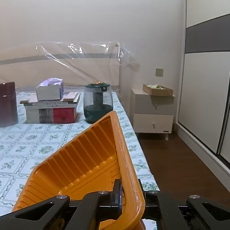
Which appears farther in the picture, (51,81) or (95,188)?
(51,81)

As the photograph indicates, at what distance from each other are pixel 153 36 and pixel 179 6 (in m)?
0.508

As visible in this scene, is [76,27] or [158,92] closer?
[158,92]

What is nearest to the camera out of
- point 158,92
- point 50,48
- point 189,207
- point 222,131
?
point 189,207

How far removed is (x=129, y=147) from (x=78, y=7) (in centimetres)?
183.4

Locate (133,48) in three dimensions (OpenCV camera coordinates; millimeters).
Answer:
(184, -705, 1927)

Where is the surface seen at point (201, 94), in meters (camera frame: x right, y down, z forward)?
(0.769, -0.198, 1.582)

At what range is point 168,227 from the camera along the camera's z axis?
5.7 centimetres

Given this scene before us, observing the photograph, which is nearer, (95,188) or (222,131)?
(95,188)

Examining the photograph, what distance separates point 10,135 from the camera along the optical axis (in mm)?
625

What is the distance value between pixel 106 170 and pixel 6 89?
0.649 m

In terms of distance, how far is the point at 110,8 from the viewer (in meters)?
1.819

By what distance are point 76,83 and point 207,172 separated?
1.467 metres

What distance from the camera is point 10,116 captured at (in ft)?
2.409

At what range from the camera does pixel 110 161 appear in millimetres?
311

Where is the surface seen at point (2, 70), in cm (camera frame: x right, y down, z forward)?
(-126.1, -53.2, 182.2)

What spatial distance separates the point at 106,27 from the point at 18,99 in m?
1.163

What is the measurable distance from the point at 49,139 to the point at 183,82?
5.656 feet

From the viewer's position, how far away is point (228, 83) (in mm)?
1175

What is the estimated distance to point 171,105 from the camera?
1.763 m

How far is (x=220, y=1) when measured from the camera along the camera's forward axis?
3.810 feet

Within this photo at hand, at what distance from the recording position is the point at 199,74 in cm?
161.8

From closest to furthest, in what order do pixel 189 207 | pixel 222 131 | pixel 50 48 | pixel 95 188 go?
pixel 189 207 < pixel 95 188 < pixel 222 131 < pixel 50 48
